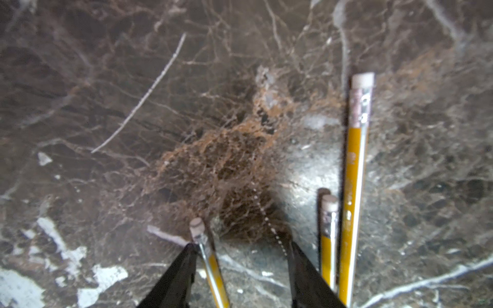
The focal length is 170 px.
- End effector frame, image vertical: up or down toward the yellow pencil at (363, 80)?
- As shown by the wrist cam, the gripper reaches the yellow pencil at (363, 80) in aim by moving up.
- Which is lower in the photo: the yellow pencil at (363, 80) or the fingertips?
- In the photo, the fingertips appear lower than the yellow pencil at (363, 80).
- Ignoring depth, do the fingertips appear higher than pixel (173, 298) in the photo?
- Yes.
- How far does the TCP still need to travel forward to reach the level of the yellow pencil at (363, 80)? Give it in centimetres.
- To be level with the yellow pencil at (363, 80), the gripper must still advance 0.8 centimetres.
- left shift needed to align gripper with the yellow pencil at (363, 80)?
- No.
